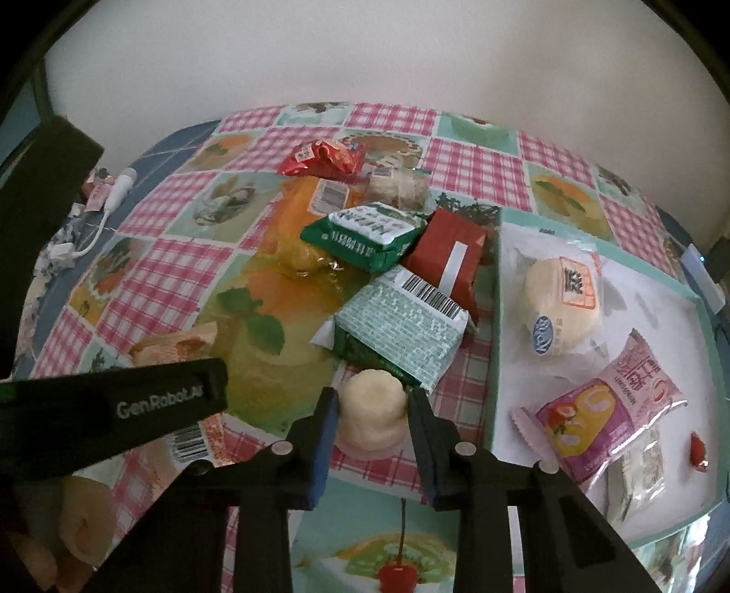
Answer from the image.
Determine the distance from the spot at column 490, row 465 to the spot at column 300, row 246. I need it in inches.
approx. 5.8 in
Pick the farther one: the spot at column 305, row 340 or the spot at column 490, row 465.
the spot at column 305, row 340
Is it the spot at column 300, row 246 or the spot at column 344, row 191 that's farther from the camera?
the spot at column 344, row 191
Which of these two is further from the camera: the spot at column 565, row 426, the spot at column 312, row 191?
the spot at column 312, row 191
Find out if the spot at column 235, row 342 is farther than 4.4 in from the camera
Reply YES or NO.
YES
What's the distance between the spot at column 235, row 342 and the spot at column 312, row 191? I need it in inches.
approx. 4.5 in
